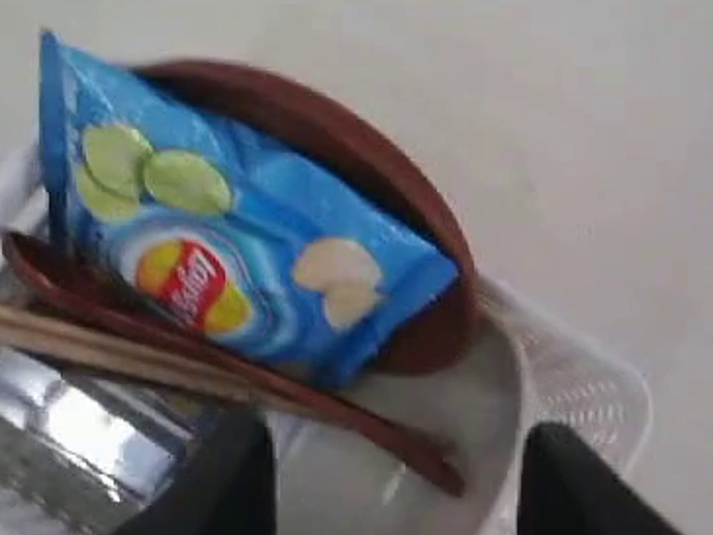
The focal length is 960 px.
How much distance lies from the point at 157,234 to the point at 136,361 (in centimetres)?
4.4

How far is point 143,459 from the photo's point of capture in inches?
12.68

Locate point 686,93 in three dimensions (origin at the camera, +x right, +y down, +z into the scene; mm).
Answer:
(149, -79, 433)

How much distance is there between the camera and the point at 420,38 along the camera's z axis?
1.399 feet

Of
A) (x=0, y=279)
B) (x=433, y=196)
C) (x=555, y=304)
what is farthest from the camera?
(x=555, y=304)

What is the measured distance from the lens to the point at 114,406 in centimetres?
32.2

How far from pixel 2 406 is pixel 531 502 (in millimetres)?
244

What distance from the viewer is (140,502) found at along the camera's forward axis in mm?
319

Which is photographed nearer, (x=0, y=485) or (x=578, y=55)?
(x=0, y=485)

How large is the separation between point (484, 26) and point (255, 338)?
192mm

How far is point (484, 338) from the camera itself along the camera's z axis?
0.325m

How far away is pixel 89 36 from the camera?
0.410 metres

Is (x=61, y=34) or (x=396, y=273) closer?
(x=396, y=273)

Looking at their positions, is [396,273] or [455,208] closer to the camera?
[396,273]

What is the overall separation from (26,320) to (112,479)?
60 millimetres

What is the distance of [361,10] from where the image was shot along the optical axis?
427 mm

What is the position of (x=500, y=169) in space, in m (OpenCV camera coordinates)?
(0.063, -0.043, 0.417)

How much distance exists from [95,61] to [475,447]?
194mm

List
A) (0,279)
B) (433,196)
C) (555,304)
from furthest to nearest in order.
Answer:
(555,304), (0,279), (433,196)

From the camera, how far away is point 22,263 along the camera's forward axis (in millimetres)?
305

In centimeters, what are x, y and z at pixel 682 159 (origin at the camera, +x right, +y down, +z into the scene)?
(14.5, -4.8, 42.6)

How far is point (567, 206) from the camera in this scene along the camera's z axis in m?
0.416

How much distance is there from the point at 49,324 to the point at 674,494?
0.254 meters
